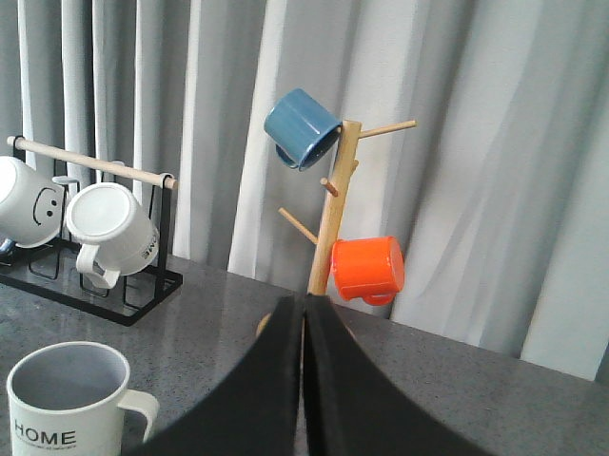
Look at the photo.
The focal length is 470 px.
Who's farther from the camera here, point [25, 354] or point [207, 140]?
point [207, 140]
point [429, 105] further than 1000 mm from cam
no
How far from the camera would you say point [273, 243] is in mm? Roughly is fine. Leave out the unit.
747
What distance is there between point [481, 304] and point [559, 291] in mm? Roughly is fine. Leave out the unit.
98
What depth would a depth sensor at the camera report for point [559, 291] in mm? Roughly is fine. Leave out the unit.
621
